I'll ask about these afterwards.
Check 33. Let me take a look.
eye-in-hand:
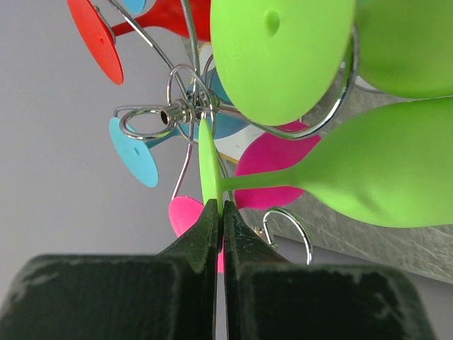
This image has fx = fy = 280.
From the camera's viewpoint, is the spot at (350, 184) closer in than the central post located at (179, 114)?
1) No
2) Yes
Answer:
2
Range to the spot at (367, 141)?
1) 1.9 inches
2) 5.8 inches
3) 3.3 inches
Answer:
2
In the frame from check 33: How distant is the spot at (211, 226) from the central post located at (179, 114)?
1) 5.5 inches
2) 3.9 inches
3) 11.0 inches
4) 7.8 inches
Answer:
2
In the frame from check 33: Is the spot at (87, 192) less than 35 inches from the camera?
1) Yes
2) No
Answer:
1
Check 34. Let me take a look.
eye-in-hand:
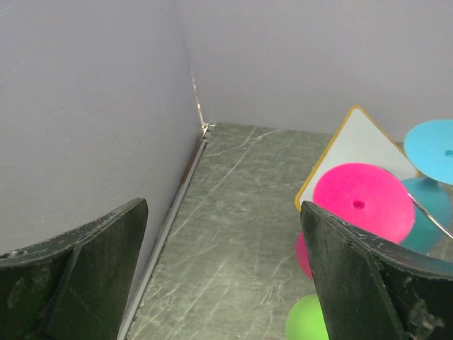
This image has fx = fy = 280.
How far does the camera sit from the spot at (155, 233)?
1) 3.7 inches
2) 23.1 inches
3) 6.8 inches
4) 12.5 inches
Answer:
2
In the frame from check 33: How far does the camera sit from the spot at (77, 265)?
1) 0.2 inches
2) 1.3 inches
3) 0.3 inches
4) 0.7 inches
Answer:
2
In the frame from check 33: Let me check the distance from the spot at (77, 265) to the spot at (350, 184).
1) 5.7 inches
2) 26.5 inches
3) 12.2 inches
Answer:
1
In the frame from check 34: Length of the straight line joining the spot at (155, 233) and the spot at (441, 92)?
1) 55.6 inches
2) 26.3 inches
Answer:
2
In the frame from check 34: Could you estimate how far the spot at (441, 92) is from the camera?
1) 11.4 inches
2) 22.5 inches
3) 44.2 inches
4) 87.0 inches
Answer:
2
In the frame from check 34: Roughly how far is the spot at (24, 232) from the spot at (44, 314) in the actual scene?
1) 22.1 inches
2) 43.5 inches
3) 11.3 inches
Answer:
3
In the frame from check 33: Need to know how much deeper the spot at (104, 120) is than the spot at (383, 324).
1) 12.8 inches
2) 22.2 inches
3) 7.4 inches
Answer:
2
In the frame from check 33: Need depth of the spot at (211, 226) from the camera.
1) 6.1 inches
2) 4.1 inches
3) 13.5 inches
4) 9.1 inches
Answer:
2
